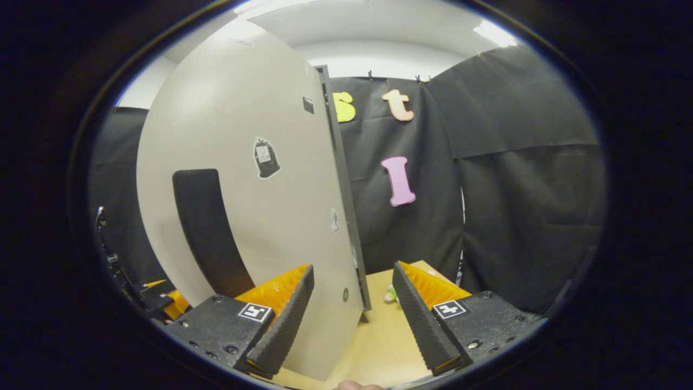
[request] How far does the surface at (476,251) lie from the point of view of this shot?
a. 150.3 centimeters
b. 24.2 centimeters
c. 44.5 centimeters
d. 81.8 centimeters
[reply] d.
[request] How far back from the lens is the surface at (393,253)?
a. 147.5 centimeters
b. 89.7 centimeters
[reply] b.
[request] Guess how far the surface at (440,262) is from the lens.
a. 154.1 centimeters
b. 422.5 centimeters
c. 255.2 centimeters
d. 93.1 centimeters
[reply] d.
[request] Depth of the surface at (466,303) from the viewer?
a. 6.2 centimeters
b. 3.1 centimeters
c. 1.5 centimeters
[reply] a.
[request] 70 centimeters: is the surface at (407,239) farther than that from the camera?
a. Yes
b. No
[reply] a.
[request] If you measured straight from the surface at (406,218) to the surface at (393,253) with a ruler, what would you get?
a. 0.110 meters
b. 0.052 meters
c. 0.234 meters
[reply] c.
